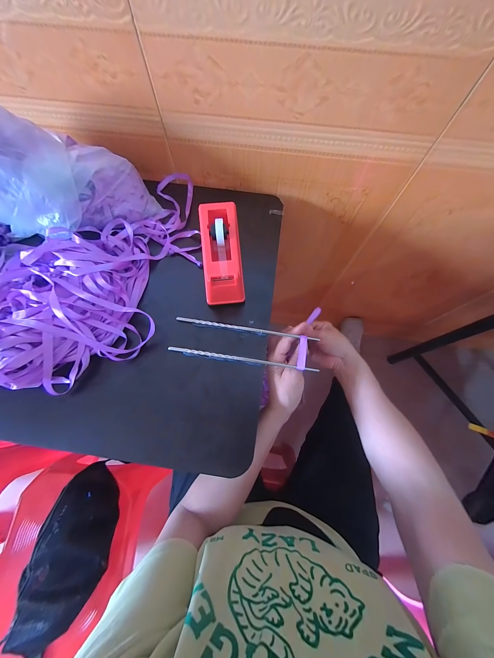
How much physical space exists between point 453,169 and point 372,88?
214mm

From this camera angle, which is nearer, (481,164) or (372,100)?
(372,100)

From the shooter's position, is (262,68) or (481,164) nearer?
(262,68)

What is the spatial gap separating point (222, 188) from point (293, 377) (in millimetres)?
429

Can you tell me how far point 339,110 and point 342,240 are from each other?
27.9 centimetres

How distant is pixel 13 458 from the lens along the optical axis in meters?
0.629

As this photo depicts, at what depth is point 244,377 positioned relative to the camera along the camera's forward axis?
0.323 metres

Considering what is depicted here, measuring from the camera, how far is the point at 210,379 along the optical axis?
1.052 feet

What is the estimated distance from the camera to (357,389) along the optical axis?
38.7 cm

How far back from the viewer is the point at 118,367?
336 mm

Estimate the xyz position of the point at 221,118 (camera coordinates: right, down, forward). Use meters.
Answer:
(-0.041, -0.349, 0.373)

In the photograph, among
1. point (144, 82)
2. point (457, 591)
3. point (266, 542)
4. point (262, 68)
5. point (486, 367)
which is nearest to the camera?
point (457, 591)

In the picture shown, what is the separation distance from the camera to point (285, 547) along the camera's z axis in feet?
0.869

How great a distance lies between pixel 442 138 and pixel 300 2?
10.91 inches

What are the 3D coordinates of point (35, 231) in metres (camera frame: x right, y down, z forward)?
(-0.348, -0.160, 0.370)

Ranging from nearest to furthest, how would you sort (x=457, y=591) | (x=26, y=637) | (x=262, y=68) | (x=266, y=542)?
(x=457, y=591) < (x=266, y=542) < (x=262, y=68) < (x=26, y=637)

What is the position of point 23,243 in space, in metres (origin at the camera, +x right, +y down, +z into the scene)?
(-0.403, -0.155, 0.406)

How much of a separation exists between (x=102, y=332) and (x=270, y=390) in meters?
0.265

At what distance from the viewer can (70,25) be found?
0.987 feet

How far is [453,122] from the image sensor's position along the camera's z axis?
338 millimetres

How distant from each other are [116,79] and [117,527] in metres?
0.831

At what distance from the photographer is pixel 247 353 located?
0.338 metres

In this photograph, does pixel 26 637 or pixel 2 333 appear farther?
pixel 26 637
